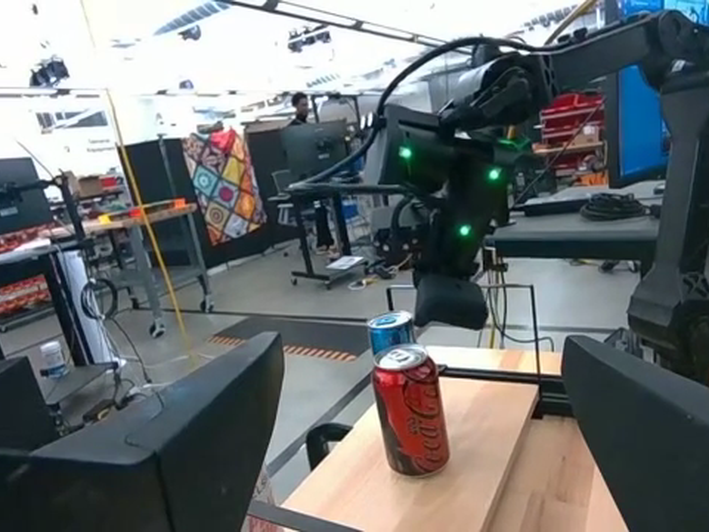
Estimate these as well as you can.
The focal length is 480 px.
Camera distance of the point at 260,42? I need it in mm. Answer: 5595 mm
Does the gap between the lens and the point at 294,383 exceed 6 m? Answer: no
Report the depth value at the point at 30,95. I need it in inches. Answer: 204.1 in
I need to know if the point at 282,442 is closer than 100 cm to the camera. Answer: no
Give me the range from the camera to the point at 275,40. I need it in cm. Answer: 562.0 cm
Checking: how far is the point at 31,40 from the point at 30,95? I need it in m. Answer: 0.538 m
